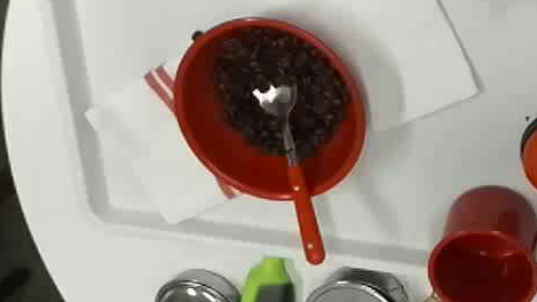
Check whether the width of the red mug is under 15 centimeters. Yes
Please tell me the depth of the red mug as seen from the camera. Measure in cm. 73.4
